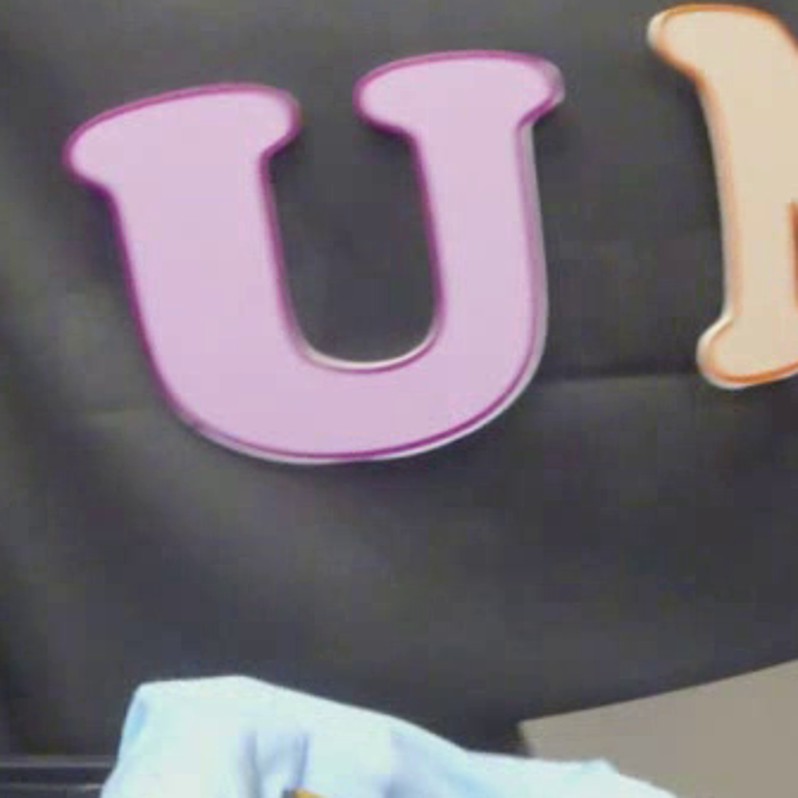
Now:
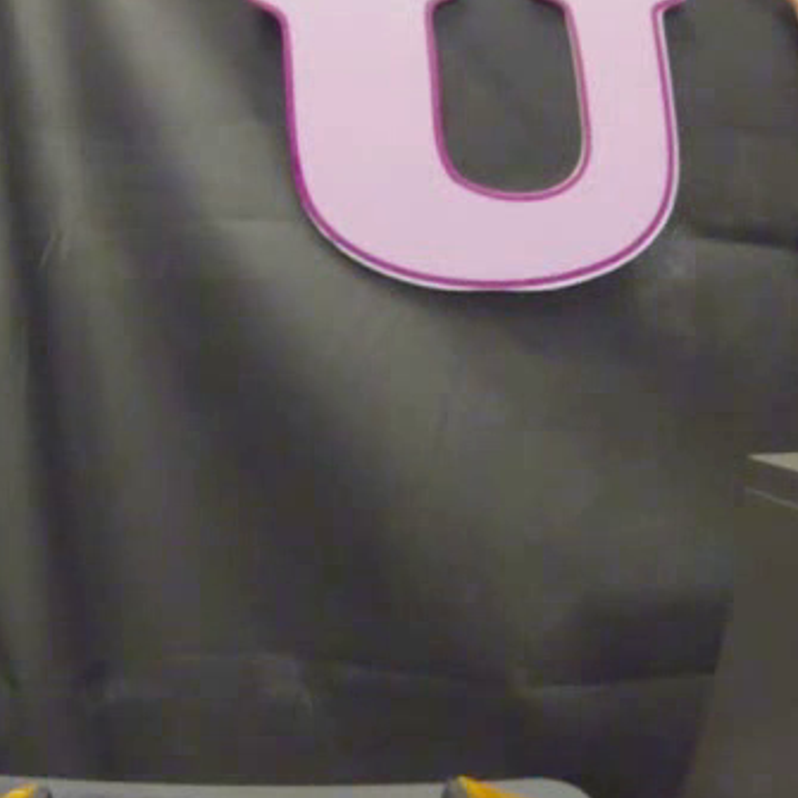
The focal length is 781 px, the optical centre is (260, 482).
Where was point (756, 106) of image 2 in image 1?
[644, 215]
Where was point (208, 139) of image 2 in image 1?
[62, 338]
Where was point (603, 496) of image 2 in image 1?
[484, 628]
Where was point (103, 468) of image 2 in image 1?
[37, 638]
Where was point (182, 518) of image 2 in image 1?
[112, 670]
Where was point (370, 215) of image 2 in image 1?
[228, 402]
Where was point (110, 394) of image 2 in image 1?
[28, 580]
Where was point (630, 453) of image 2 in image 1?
[507, 590]
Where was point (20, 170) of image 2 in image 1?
out of view
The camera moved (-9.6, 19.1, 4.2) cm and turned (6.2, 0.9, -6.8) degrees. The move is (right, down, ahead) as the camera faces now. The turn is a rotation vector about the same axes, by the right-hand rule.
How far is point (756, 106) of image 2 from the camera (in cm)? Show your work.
Match in image 1: (644, 215)
Lens distortion: too large to triangulate
Depth: about 40.3 cm
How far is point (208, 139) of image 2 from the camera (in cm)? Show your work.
Match in image 1: (62, 338)
Lens distortion: too large to triangulate
Depth: about 47.5 cm
